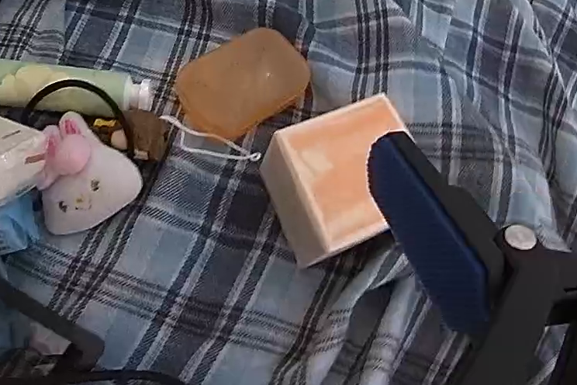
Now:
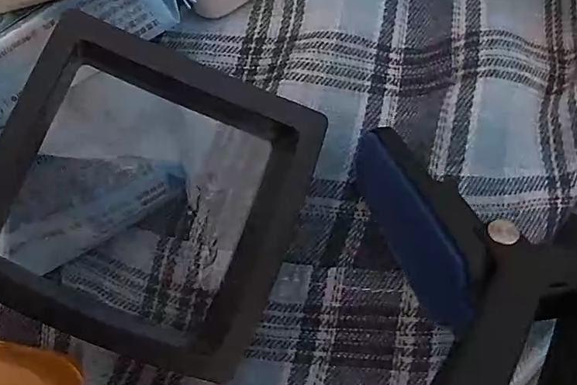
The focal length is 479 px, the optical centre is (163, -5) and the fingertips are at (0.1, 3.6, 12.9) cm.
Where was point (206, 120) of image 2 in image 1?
[29, 320]
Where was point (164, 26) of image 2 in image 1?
[14, 249]
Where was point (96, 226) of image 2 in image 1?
out of view
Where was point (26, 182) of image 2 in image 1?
out of view
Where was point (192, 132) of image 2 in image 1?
[19, 324]
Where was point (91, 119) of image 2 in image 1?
out of view
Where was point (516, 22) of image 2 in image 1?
[280, 305]
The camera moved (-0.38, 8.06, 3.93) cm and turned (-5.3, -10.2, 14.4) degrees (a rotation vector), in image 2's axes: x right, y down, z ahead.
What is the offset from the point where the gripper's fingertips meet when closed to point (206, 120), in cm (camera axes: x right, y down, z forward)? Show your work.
In image 1: (29, 320)
Lens distortion: too large to triangulate
Depth by eye: about 12.0 cm
Right of the camera = (x - centre x) * depth / focal length = (206 - 163) * 12.0 / 479 = 1.1 cm
Down from the camera = (y - centre y) * depth / focal length = (120 - (-5)) * 12.0 / 479 = 3.1 cm
Offset = (right, down, depth) - fingertips = (1.1, 3.1, 12.0) - (0.1, 3.6, 12.9) = (1.0, -0.5, -0.9) cm
If I closed now, would that point be between the fingertips? yes
